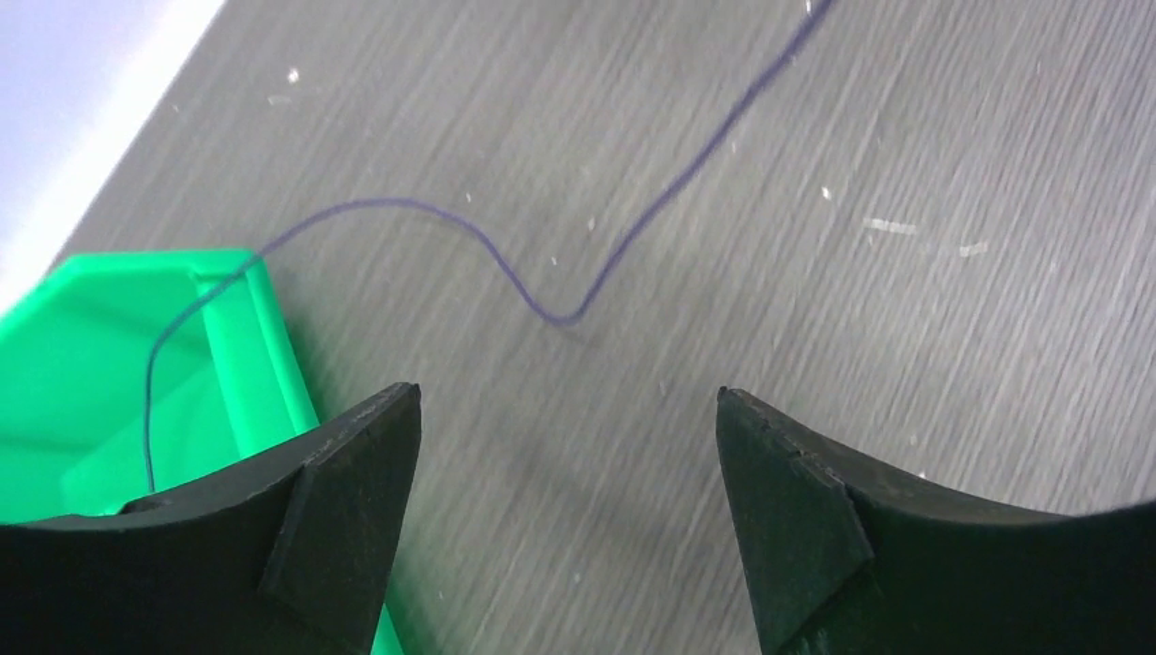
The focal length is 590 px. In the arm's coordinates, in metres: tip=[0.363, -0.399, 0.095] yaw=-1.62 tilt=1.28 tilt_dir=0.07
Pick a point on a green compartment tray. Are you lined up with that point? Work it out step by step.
Green compartment tray: pixel (82, 328)
Where the gripper would land if it went straight down: (639, 451)
Gap right in the image ≈ -0.221 m
Gap up in the image ≈ 0.053 m
Image right, in the arm's axes = (cos(yaw), sin(yaw)) = (cos(-1.62), sin(-1.62)) = (-0.049, -0.999)
Image up, in the arm's axes = (-sin(yaw), cos(yaw)) = (0.999, -0.049)
Move = gap right × image right + gap up × image up = -0.221 × (-0.049, -0.999) + 0.053 × (0.999, -0.049) = (0.064, 0.218) m
Target = tip + move = (0.363, -0.399) + (0.064, 0.218) = (0.427, -0.181) m
Length of the move = √(0.064² + 0.218²) = 0.227 m
Lined up (within 0.02 m)? 0.227 ≥ 0.02, so no
